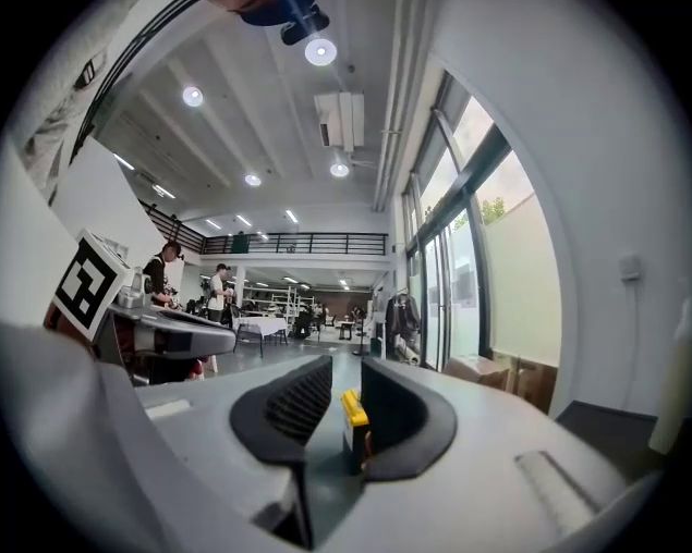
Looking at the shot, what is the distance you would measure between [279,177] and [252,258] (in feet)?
10.293

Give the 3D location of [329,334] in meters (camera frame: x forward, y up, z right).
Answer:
(5.786, -2.131, -0.600)

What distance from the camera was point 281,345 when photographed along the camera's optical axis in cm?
430.5

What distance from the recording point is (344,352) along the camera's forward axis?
4074 mm

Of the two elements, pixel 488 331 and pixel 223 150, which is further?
pixel 223 150

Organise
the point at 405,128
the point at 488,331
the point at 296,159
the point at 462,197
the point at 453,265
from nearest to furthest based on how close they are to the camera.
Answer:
the point at 488,331 → the point at 462,197 → the point at 453,265 → the point at 405,128 → the point at 296,159

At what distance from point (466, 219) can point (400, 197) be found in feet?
10.734

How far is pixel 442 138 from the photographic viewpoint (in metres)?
1.999

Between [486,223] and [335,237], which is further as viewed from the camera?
[335,237]

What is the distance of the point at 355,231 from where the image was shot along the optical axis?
5.471 meters

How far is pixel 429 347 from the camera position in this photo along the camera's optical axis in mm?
2560

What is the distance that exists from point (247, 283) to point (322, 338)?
3612mm

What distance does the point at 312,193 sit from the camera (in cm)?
545.6

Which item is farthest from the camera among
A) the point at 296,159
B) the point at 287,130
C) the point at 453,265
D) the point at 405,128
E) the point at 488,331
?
the point at 296,159

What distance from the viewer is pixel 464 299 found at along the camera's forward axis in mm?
1719

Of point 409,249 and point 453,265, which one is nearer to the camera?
point 453,265

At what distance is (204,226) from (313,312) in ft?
20.346

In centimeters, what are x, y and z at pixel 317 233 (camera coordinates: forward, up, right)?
(546.1, 146.9, -96.7)

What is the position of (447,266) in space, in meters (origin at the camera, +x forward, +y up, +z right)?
(2.152, 0.153, 1.466)

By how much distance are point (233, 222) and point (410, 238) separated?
6645 millimetres

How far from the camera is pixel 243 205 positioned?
214.41 inches

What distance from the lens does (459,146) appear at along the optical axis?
1644 millimetres

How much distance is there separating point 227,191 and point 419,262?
738.4 centimetres
